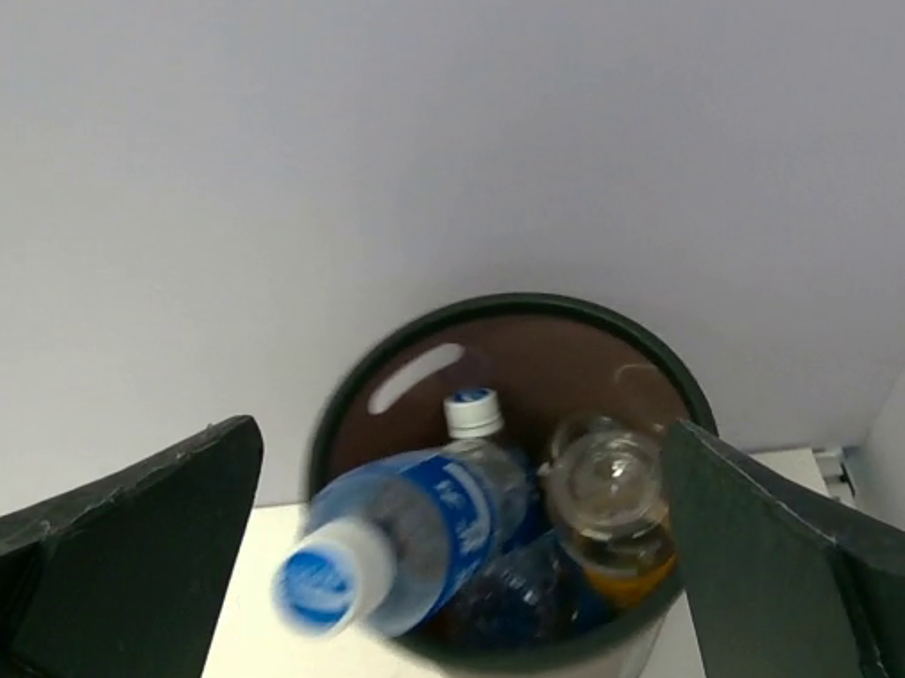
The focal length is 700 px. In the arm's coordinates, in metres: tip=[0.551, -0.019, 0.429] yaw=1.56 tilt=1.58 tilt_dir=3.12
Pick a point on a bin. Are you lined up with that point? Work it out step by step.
Bin: pixel (487, 673)
Spot straight below the gripper: (535, 666)
Error right in the image ≈ -0.020 m
Error up in the image ≈ -0.002 m
Image right, in the arm's axes = (cos(yaw), sin(yaw)) = (cos(1.56), sin(1.56)) = (0.011, 1.000)
Image up, in the arm's axes = (-sin(yaw), cos(yaw)) = (-1.000, 0.011)
Move = error right × image right + error up × image up = -0.020 × (0.011, 1.000) + (-0.002) × (-1.000, 0.011) = (0.002, -0.020) m
Target = tip + move = (0.551, -0.019) + (0.002, -0.020) = (0.553, -0.039) m
Distance to move = √(0.002² + (-0.020)²) = 0.02010 m
Lined up (within 0.02 m)? 0.02010 ≥ 0.02, so no
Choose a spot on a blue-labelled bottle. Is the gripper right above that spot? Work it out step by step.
Blue-labelled bottle: pixel (406, 539)
Spot straight below the gripper: (535, 666)
Error right in the image ≈ -0.034 m
Error up in the image ≈ 0.020 m
Image right, in the arm's axes = (cos(yaw), sin(yaw)) = (cos(1.56), sin(1.56)) = (0.011, 1.000)
Image up, in the arm's axes = (-sin(yaw), cos(yaw)) = (-1.000, 0.011)
Move = error right × image right + error up × image up = -0.034 × (0.011, 1.000) + 0.020 × (-1.000, 0.011) = (-0.020, -0.034) m
Target = tip + move = (0.551, -0.019) + (-0.020, -0.034) = (0.531, -0.053) m
Distance to move = √((-0.020)² + (-0.034)²) = 0.039 m
Lined up (within 0.02 m)? 0.039 ≥ 0.02, so no
